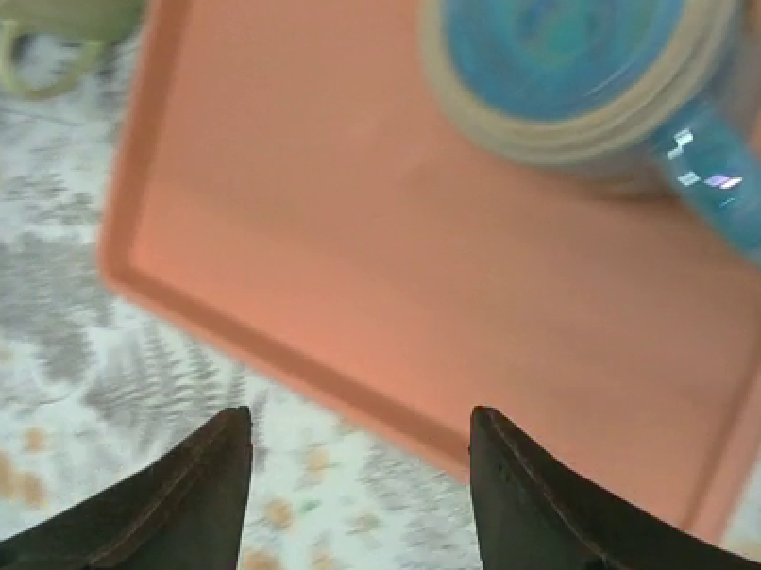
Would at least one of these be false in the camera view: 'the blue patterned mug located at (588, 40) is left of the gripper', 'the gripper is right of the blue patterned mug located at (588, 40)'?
yes
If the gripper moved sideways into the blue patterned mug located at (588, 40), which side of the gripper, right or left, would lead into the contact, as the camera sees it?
right
